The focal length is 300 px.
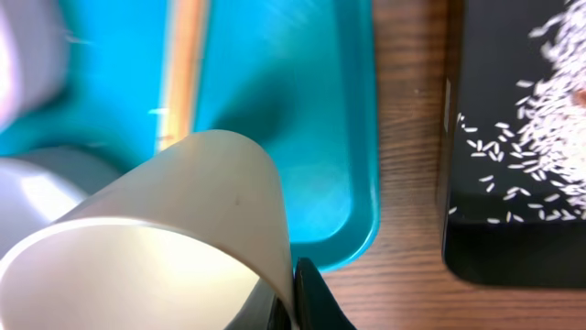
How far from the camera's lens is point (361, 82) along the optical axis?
146 millimetres

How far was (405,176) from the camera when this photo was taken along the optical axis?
177mm

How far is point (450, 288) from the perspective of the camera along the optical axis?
214 mm

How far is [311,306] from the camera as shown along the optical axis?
0.062 meters

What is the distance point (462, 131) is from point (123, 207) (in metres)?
0.160

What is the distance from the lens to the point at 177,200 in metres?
0.068

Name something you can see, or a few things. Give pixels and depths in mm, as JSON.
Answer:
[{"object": "black tray", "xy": [513, 247], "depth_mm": 167}, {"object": "teal tray", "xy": [302, 120], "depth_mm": 169}]

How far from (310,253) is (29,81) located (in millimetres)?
188

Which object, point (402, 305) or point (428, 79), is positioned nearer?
point (428, 79)

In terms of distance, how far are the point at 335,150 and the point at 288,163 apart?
0.030 metres

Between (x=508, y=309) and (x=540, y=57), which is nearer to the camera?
(x=540, y=57)

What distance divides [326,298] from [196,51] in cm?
14.2

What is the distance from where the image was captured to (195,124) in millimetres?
179

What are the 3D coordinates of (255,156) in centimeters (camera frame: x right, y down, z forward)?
(-1.4, -0.3, 11.9)

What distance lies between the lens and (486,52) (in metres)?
0.139

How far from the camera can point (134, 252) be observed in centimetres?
10.1

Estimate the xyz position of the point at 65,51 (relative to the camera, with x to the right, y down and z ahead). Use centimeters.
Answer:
(-12.9, -6.4, 16.9)
